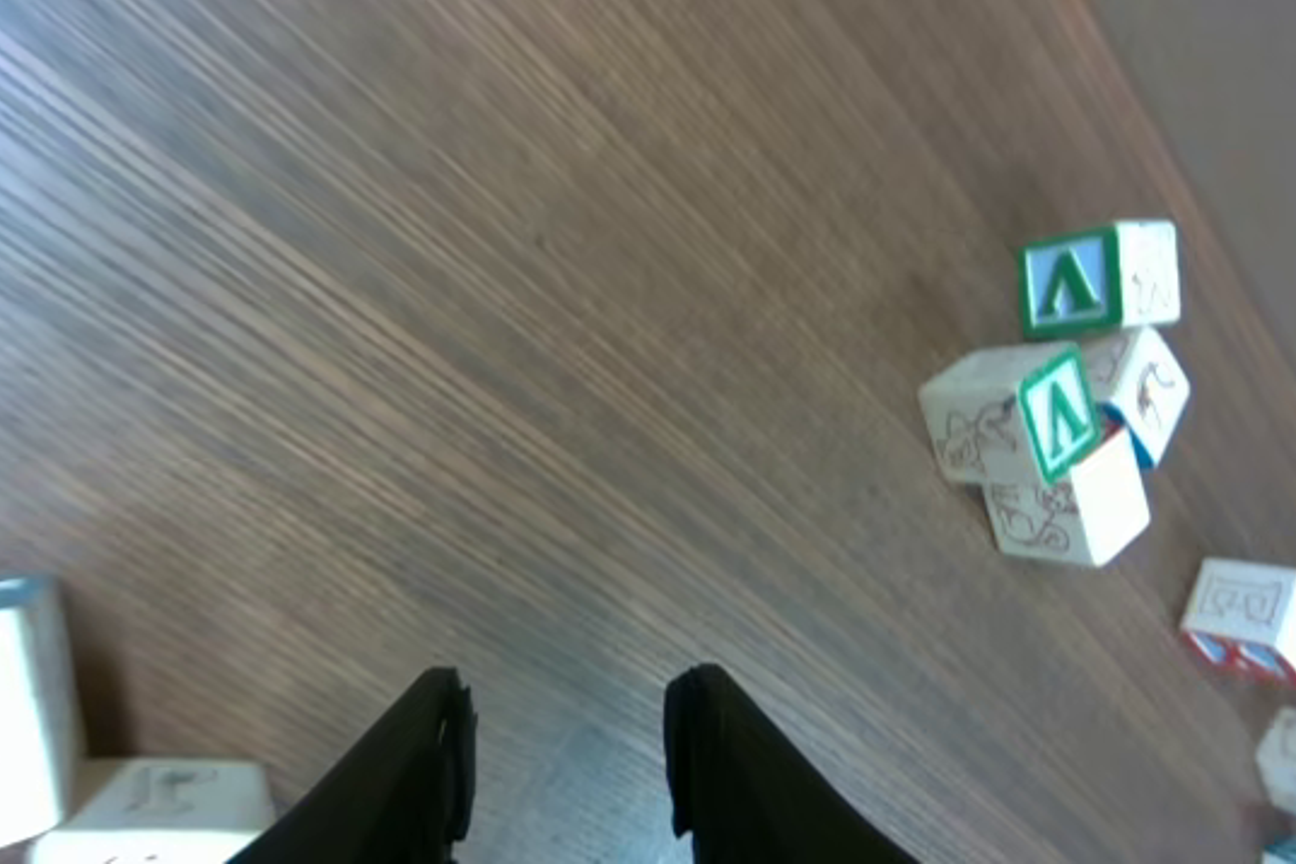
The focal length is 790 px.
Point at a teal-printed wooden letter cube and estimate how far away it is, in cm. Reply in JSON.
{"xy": [1096, 273], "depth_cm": 21.9}
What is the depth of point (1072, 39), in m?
0.25
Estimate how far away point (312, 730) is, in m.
0.14
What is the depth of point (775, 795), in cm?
6.3
